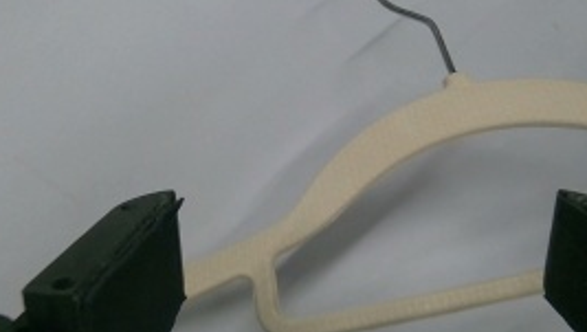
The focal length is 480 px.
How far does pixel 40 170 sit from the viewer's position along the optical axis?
0.613ft

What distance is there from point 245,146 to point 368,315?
3.23 inches

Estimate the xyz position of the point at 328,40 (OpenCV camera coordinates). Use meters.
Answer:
(0.017, -0.059, 0.229)

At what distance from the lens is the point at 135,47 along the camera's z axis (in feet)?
0.74

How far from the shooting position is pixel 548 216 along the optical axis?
17.8 centimetres

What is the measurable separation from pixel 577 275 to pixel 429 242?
8.5 cm

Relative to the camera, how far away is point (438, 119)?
144 mm

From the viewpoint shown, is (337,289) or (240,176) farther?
(240,176)

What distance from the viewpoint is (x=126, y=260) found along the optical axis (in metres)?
0.07

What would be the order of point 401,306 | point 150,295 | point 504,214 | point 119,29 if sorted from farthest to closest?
point 119,29
point 504,214
point 401,306
point 150,295

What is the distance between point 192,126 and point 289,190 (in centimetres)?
5.0

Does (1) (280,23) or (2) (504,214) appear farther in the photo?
(1) (280,23)

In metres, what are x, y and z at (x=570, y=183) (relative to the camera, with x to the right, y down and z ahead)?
(0.112, 0.007, 0.187)

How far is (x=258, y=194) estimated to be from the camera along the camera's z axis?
7.13 inches

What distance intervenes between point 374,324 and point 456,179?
0.224 feet

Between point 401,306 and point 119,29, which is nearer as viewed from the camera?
point 401,306

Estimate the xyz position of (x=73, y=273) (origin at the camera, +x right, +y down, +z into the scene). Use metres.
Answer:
(-0.031, 0.015, 0.068)

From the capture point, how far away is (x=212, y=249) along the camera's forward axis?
0.552 feet

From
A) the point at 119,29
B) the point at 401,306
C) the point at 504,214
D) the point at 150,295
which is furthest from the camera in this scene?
the point at 119,29

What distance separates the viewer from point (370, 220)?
0.18 meters

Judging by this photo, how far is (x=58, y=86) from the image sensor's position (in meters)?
0.21

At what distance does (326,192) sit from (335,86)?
8.1 cm
